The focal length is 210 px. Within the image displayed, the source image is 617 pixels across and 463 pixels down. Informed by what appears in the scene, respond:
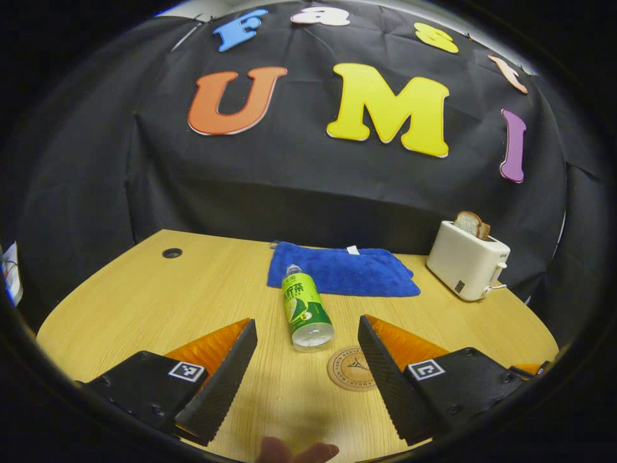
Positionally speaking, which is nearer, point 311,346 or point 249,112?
point 311,346

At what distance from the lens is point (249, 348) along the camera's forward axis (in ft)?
0.370

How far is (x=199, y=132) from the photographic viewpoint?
44.4cm

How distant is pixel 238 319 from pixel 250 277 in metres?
0.130

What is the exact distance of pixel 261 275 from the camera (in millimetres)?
404

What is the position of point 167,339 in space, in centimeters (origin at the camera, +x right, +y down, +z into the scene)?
(-19.3, 16.6, 19.3)

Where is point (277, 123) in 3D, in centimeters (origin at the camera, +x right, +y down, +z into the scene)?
(-7.3, -30.0, 43.2)

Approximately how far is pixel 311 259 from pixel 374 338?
34.9 centimetres

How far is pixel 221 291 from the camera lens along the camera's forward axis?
12.91 inches

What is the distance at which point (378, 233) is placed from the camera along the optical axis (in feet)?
1.701

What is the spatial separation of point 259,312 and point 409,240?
0.444 meters

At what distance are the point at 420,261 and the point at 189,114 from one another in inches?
32.67

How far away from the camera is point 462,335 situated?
0.239 m

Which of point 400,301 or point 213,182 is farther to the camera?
point 213,182

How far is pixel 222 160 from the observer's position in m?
0.471

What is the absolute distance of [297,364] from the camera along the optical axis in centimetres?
20.2

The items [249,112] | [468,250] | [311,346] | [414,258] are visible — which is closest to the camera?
[311,346]
